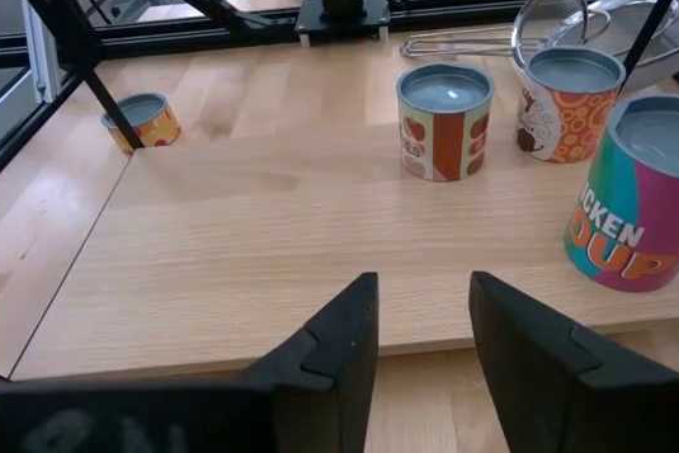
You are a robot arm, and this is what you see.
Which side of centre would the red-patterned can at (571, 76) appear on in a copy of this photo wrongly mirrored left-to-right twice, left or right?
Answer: Right
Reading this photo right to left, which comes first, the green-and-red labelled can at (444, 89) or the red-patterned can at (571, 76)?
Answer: The red-patterned can
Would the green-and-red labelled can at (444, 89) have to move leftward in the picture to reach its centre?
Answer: Yes
